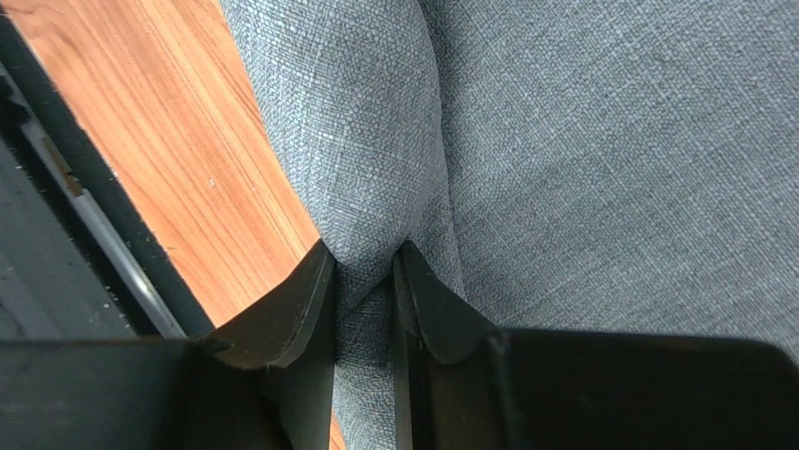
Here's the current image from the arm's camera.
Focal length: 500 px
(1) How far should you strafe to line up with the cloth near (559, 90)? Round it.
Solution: right 5 cm
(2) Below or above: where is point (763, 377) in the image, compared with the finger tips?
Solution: below
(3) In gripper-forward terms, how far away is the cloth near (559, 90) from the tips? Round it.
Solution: 2 cm
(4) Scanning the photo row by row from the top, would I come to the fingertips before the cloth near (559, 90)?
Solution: no
